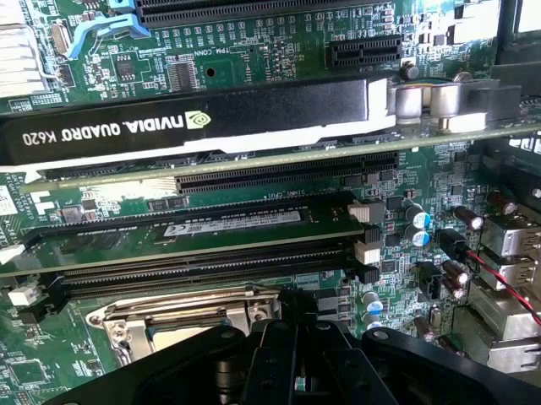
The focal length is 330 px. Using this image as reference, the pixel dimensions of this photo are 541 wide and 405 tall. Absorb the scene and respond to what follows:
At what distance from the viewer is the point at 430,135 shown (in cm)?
6.7

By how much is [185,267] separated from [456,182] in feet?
0.424

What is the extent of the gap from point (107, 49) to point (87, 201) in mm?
62

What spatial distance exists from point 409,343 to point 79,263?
112 millimetres

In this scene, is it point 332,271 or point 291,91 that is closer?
point 291,91

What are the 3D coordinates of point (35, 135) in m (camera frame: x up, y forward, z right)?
(0.014, 0.064, -0.045)

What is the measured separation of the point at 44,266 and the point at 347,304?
0.440 feet

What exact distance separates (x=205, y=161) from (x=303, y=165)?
0.225 ft

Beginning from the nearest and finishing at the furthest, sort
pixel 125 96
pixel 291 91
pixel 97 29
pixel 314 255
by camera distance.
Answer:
1. pixel 291 91
2. pixel 97 29
3. pixel 125 96
4. pixel 314 255

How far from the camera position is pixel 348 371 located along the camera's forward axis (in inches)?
3.11

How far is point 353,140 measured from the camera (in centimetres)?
6.9

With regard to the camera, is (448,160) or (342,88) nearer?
(342,88)

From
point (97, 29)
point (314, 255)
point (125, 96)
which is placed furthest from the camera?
point (314, 255)

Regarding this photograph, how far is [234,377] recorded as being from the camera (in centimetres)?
9.9

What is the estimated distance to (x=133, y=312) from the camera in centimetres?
16.0

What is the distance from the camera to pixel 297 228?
0.407 ft

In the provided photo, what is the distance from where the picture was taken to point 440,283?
156 mm

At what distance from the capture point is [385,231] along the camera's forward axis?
0.510 ft

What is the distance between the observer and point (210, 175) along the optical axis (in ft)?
0.430

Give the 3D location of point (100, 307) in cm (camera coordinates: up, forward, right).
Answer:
(-5.0, 16.3, -8.4)

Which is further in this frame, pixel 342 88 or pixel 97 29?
pixel 97 29

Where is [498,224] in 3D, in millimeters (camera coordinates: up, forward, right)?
(-8, 146, 101)

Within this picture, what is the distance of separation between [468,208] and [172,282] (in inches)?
5.60
